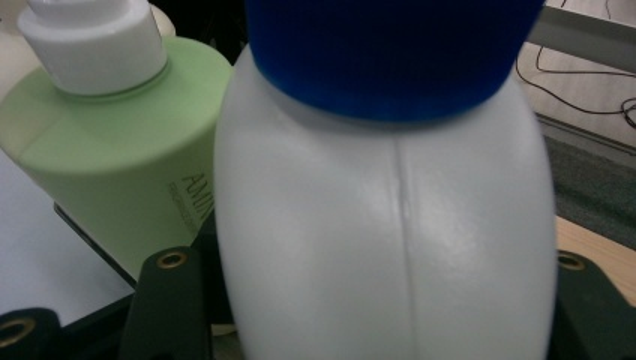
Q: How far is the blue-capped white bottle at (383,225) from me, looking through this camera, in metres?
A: 0.060 metres
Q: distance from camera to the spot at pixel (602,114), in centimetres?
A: 141.6 centimetres
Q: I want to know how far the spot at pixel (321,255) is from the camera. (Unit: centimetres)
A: 6.0 centimetres
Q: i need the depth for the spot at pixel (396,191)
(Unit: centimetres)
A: 6.3 centimetres
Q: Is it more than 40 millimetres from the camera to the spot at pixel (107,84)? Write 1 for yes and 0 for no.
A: 1
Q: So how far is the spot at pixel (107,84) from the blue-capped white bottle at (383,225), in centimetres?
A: 9.3 centimetres
